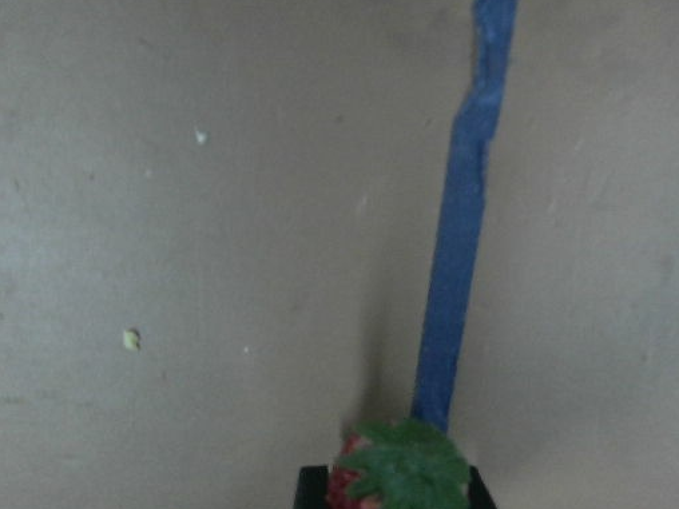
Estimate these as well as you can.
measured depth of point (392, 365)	156 millimeters.
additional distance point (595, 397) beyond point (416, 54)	22 millimeters.
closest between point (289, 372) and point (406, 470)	Point (406, 470).
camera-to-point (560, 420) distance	160 millimeters.
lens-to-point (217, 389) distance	158 millimeters.
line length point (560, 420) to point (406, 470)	50 millimeters.
